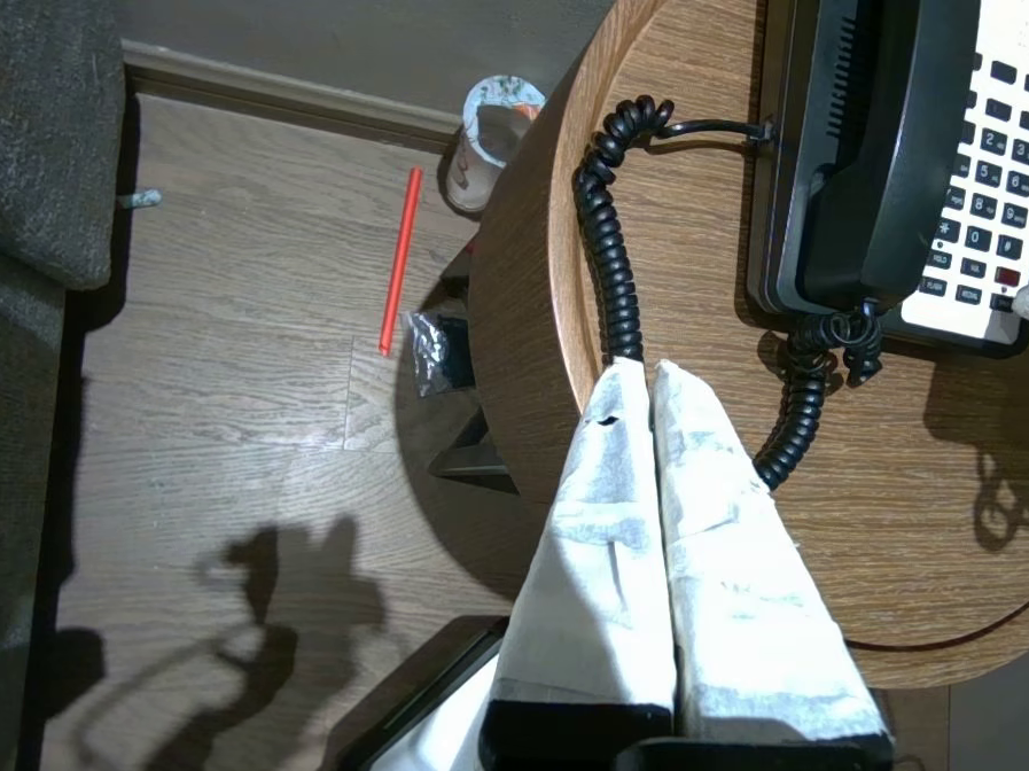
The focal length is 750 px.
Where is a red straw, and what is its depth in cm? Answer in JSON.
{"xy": [400, 258], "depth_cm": 90.9}
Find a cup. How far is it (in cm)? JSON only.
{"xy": [496, 127], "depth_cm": 78.2}
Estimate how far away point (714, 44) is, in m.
0.354
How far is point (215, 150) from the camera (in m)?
0.838
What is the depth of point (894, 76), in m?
0.302
